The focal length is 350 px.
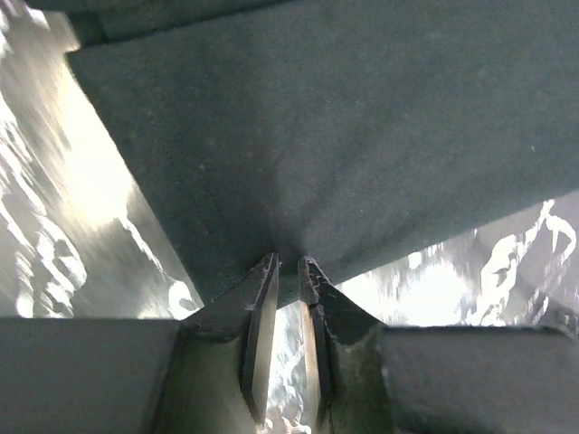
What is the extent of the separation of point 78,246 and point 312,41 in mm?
110

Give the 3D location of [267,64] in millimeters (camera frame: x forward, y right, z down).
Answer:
(114, -8, -51)

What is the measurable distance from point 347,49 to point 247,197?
0.207 feet

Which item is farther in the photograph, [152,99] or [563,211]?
[563,211]

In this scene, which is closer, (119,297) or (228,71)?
(228,71)

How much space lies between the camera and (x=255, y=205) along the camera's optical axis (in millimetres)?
137

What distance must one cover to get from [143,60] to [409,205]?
0.383 ft

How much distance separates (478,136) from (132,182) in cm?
13.8

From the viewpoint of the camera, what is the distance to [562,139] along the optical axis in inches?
6.25

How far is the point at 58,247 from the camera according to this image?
126 millimetres

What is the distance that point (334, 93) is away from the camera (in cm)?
12.5

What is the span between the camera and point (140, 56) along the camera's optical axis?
0.104 metres

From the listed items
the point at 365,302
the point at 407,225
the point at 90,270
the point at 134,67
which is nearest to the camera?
the point at 134,67

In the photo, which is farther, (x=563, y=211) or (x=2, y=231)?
(x=563, y=211)

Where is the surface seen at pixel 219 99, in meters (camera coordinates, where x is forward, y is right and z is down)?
(0.116, -0.024, -0.040)

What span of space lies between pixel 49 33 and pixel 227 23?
49mm

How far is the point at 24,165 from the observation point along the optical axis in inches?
4.34

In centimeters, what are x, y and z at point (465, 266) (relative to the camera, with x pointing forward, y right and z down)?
(18.9, 9.4, 2.5)

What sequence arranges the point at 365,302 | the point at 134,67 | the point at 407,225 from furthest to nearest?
the point at 365,302 > the point at 407,225 > the point at 134,67

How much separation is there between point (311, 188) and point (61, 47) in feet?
0.299

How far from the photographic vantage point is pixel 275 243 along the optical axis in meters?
0.148

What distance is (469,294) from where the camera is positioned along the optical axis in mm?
202

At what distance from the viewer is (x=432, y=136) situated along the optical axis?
0.142 meters
